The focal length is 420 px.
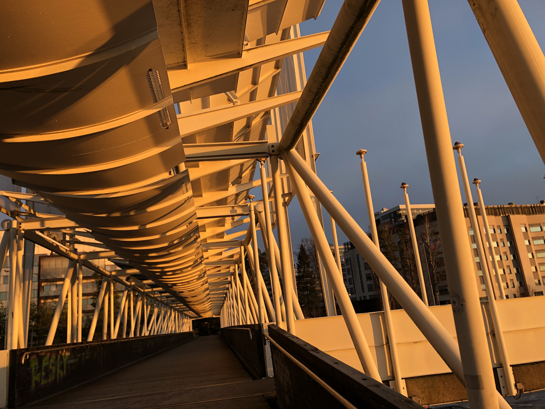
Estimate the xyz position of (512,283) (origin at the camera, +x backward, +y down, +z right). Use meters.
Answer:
(-51.75, 9.67, 29.57)

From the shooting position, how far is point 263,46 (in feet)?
19.9

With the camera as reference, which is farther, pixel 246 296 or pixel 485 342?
pixel 246 296

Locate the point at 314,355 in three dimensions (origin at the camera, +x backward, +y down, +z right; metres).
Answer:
(-3.35, 1.20, 0.33)

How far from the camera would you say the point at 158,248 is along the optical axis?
11.1 meters

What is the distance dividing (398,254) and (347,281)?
22955mm

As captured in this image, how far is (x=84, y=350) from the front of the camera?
11758 millimetres

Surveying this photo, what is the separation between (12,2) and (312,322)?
8438 mm

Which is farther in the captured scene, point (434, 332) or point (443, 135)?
point (434, 332)

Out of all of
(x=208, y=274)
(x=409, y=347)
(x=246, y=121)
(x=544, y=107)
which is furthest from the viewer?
(x=208, y=274)

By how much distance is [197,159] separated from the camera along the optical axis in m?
7.54

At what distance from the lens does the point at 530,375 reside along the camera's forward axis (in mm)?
11086

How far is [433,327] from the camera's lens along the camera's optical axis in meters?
3.26

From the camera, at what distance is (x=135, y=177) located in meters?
6.29

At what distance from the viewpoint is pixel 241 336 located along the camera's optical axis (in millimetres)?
13172

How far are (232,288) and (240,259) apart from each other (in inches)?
482

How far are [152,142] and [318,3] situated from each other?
4.03 meters

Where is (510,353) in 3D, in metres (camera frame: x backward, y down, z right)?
(-10.96, 3.89, 6.19)

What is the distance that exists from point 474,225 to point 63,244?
44.9 feet

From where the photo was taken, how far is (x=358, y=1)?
3031 millimetres

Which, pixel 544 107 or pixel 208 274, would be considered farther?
pixel 208 274

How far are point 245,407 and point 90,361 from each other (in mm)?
8312

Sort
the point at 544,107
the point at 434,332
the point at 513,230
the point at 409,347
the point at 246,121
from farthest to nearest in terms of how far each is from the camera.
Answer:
the point at 513,230 > the point at 246,121 > the point at 409,347 > the point at 434,332 > the point at 544,107
